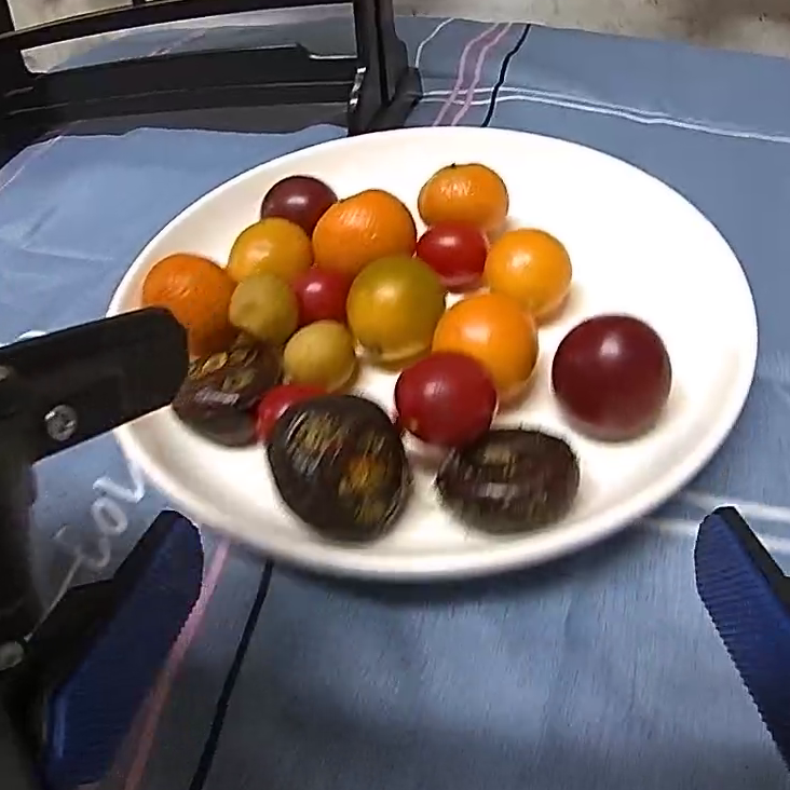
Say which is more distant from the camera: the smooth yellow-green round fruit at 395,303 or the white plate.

The white plate is the more distant one.

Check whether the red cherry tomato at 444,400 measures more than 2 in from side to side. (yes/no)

no

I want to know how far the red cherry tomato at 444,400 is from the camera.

7.6 in or so.

